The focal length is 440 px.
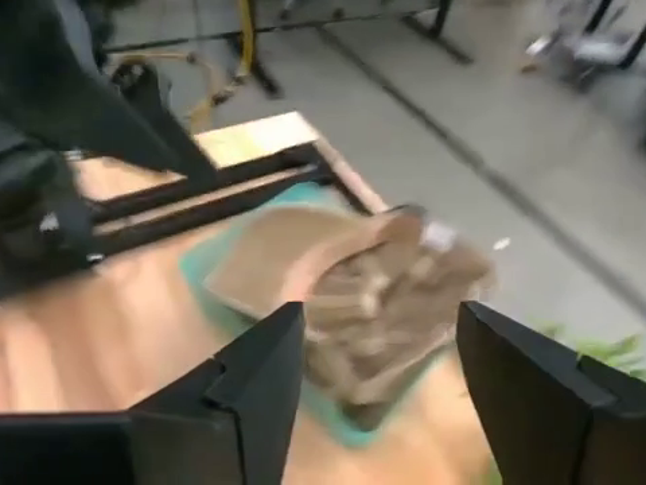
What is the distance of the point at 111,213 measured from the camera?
54.6 centimetres

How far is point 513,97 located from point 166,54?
6.966 feet

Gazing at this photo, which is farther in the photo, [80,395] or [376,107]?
[376,107]

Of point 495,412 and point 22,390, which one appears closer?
point 495,412

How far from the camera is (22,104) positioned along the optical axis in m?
0.193

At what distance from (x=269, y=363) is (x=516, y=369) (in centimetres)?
4.4

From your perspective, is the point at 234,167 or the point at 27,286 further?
the point at 234,167

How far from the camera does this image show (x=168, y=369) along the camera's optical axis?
0.440 metres

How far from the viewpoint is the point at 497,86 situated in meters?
2.759

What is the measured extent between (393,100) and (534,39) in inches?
64.01

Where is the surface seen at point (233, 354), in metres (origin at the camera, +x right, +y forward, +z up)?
(-0.015, 0.075, -0.019)

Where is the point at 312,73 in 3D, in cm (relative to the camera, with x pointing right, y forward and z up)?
(-5.8, 266.2, 102.6)

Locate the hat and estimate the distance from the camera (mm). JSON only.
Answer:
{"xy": [372, 282], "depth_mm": 488}

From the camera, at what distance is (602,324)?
155.5 cm

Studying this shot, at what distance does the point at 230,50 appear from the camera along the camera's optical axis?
2730 mm

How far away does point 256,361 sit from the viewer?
7.3 centimetres

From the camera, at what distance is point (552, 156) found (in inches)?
88.91

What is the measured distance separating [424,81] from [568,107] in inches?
35.98
